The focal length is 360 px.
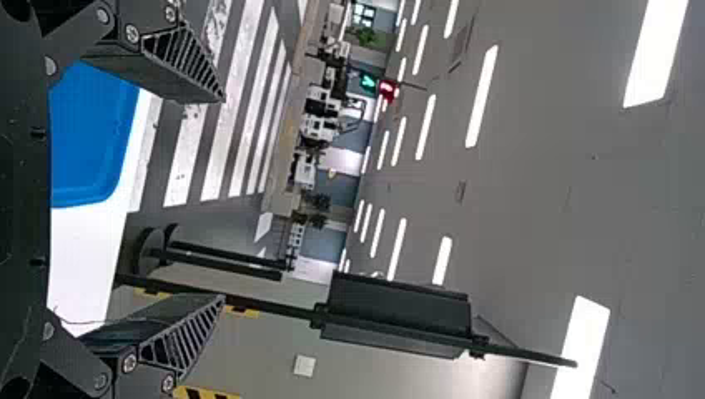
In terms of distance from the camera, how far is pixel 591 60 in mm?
2493

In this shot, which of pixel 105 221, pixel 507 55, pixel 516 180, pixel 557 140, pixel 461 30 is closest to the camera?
pixel 105 221

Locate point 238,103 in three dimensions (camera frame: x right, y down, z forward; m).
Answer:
(-1.102, -0.902, 3.451)

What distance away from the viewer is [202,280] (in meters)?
2.352

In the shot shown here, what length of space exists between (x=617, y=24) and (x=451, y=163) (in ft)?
8.338

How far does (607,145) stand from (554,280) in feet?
3.004

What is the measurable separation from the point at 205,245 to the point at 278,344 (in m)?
1.576

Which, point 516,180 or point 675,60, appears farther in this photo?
point 516,180

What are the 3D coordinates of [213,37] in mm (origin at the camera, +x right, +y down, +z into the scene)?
(-972, -1118, 2491)

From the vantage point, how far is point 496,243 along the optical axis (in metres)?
3.219

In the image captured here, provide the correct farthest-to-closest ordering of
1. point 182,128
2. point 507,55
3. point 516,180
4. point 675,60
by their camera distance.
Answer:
point 507,55 → point 516,180 → point 182,128 → point 675,60

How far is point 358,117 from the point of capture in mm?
10501

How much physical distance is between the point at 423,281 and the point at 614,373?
305.2 cm

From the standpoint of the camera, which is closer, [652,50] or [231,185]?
[652,50]

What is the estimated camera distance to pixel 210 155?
2.999m

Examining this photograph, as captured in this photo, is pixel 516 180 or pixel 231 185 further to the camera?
pixel 231 185

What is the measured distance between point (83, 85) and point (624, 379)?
90.91 inches

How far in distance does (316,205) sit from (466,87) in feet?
20.868

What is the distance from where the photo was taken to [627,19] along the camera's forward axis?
2.252 m

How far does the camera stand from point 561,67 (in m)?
2.817

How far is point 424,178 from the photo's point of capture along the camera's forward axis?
5.756 m

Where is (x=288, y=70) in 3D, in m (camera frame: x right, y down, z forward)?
(-1.022, -2.006, 5.666)

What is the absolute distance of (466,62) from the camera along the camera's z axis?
5.049 meters
